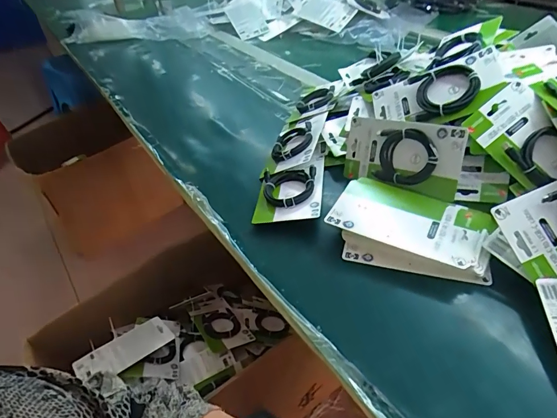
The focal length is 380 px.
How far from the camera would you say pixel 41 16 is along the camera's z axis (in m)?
1.445

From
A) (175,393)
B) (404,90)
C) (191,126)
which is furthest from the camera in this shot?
(191,126)

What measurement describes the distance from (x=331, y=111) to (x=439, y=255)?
38.3 centimetres

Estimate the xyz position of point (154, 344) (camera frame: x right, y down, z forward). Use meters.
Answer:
(-0.249, 0.272, 0.756)

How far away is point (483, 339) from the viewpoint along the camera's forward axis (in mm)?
403

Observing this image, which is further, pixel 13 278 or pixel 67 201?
pixel 13 278

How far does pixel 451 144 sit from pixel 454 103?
7.6 centimetres

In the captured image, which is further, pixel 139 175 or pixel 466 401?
pixel 139 175

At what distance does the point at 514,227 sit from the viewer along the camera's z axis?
0.437 m

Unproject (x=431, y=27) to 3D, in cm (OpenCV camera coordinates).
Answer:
(49.3, -58.5, 121.2)

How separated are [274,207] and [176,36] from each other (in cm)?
97.6

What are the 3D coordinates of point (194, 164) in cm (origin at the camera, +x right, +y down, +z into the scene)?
(-15.2, -8.0, 68.1)

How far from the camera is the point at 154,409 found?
293mm

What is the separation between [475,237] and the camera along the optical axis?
1.560 feet

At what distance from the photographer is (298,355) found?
686 millimetres

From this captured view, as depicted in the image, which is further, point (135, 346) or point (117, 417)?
point (135, 346)

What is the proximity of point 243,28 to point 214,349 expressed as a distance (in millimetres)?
1035

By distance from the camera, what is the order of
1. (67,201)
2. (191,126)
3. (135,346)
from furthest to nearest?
(67,201) → (191,126) → (135,346)

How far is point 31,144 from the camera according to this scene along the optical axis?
1341 mm

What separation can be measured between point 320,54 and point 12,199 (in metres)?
1.254

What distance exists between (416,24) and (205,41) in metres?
0.673

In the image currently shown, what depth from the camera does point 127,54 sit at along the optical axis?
1167 mm

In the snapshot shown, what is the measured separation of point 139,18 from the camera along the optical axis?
4.122 ft
